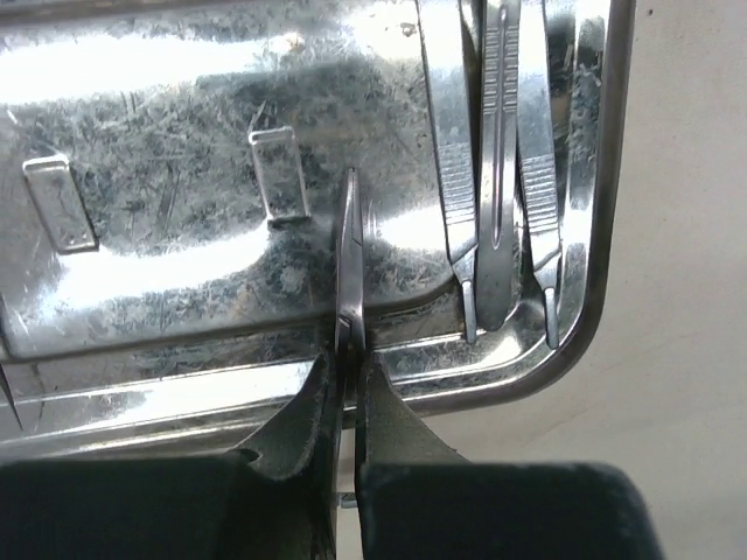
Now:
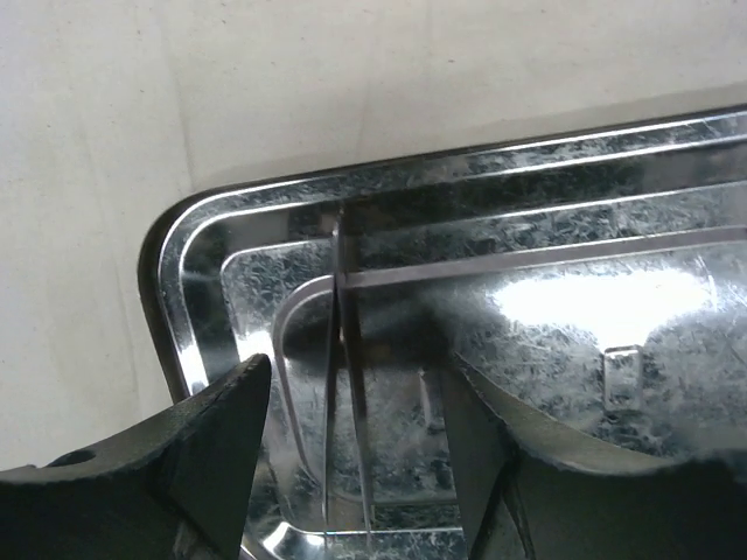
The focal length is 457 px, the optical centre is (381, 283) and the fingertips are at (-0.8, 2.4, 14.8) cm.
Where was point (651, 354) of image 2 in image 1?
[307, 142]
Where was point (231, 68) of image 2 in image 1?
out of view
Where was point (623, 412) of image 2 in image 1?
[289, 220]
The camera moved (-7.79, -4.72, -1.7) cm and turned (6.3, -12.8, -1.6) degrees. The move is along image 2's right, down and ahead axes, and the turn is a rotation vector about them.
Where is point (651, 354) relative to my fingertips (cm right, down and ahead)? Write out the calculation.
Match in image 1: (307, 142)
Lens distortion: small
Corrected for the turn = (307, 142) rotated by (-6.3, 12.8, 1.6) degrees = (414, 196)
Shift in x = 414 - 651 = -237 px
Pixels from centre = 414 - 381 = 33 px
Depth = (focal length * move right - pixels from centre * move ahead) / shift = (457 * (-7.79) - 33 * (-1.7)) / (-237) = (-3560.03 - (-56.1)) / (-237) = -3503.93 / (-237) = 14.8 cm
Right of the camera ~ 8.9 cm
Down from the camera ~ 2.3 cm
From the fingertips = (right, down, depth) - fingertips = (8.9, 2.3, 14.8) - (-0.8, 2.4, 14.8) = (9.7, -0.1, 0.0) cm
If I closed now, would that point be between the fingertips? no
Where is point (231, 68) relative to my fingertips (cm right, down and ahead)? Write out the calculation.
Match in image 1: out of view, so can't triangulate
Depth by eye ~ 13.4 cm
Right of the camera = (x - centre x) * depth / focal length = (231 - 381) * 13.4 / 457 = -4.4 cm
Down from the camera = (y - centre y) * depth / focal length = (68 - 283) * 13.4 / 457 = -6.3 cm
From the fingertips = (right, down, depth) - fingertips = (-4.4, -6.3, 13.4) - (-0.8, 2.4, 14.8) = (-3.6, -8.7, -1.4) cm
If I closed now, would that point be between the fingertips? no
